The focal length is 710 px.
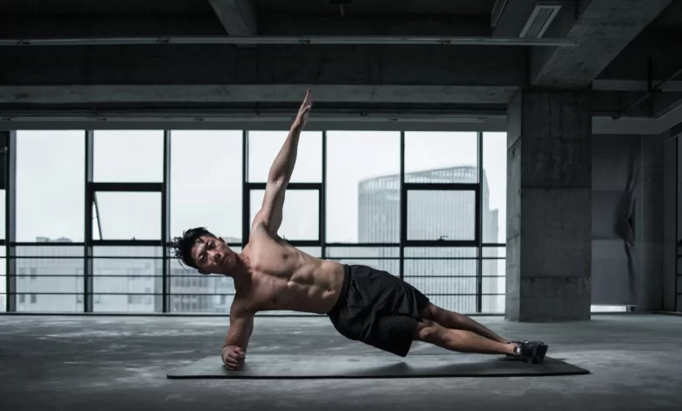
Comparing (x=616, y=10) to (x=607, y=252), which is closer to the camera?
(x=616, y=10)

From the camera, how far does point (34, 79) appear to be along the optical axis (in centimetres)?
820

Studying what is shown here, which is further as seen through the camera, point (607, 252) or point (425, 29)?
point (607, 252)

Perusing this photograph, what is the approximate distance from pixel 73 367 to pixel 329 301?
153 cm

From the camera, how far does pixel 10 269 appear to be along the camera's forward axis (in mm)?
10945

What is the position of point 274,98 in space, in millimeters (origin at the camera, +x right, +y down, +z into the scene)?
(-794, -1288, 8586)

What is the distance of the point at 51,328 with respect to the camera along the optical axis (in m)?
7.32

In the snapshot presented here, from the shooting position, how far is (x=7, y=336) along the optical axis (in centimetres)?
630

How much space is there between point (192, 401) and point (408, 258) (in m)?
8.04

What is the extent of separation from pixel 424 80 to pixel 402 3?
929 mm

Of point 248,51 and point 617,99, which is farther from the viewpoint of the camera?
point 617,99

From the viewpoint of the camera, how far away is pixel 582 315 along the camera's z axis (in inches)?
317

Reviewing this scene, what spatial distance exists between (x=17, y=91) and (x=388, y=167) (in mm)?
5170

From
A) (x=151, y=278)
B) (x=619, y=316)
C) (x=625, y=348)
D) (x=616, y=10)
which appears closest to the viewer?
(x=625, y=348)

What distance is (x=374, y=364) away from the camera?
12.3 feet

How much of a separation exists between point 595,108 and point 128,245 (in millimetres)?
7109

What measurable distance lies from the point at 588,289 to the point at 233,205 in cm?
526

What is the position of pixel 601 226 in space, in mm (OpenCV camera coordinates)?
(3989, 315, 10945)

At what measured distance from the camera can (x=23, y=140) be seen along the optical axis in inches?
442

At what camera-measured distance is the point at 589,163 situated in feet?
26.5

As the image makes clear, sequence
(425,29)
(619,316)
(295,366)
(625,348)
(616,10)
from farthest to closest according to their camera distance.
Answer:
(619,316), (425,29), (616,10), (625,348), (295,366)

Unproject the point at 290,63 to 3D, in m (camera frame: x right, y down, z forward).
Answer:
(-0.57, -1.61, 8.09)

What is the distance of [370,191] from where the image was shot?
1080cm
